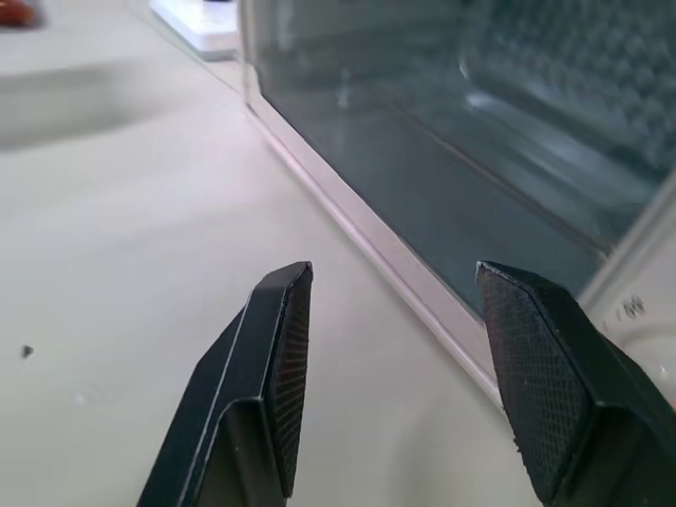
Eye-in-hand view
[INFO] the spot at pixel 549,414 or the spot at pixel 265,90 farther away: spot at pixel 265,90
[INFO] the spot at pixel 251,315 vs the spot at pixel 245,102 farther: spot at pixel 245,102
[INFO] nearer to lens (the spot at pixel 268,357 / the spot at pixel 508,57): spot at pixel 268,357
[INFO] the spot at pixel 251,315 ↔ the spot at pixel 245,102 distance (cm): 26.1
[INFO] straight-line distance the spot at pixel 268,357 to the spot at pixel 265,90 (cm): 26.0
